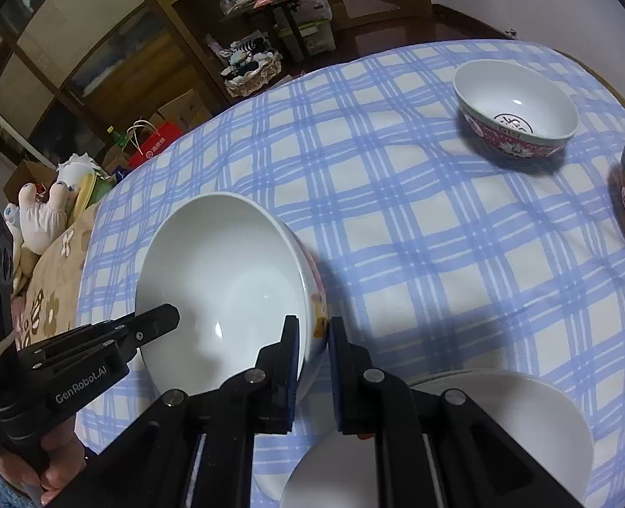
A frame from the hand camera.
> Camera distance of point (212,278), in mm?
178mm
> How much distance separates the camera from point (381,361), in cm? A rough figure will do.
15cm
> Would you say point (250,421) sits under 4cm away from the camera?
no
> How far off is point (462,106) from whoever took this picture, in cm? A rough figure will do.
15cm
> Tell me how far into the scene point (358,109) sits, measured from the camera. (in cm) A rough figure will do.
25cm
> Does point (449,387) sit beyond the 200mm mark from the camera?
no
